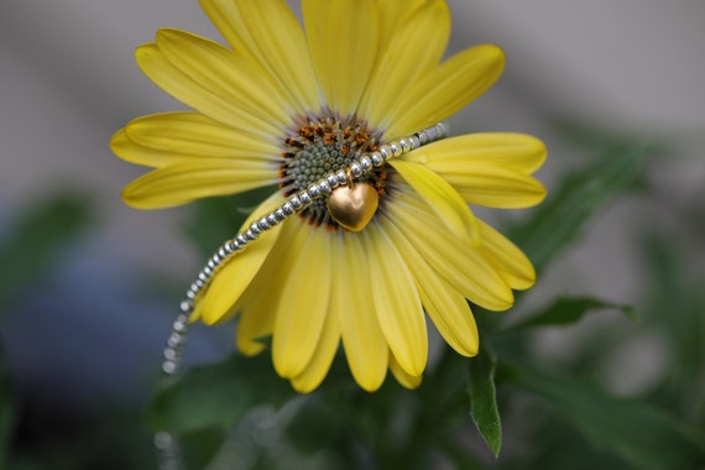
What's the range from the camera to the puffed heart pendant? About 0.169 m.
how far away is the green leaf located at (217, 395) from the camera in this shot About 0.197 m.
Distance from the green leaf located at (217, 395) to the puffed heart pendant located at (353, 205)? About 0.045 m.
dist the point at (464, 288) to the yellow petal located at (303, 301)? About 0.024 m.
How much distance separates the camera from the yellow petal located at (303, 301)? About 0.177 m.
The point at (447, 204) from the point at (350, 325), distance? About 0.029 m.
